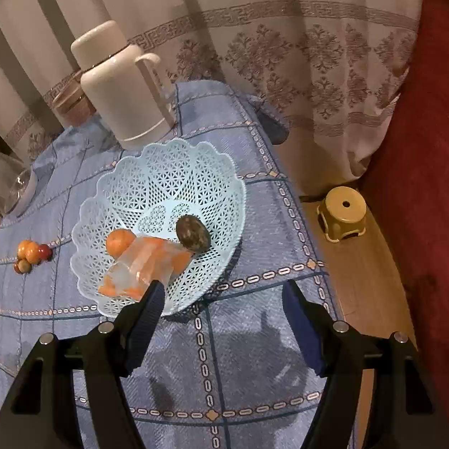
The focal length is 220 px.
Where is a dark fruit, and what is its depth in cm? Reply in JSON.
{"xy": [192, 232], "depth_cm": 22.0}
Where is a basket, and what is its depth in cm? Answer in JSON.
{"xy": [167, 180], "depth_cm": 28.4}
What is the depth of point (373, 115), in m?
0.558
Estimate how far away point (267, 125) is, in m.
0.504
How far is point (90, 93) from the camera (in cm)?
26.5
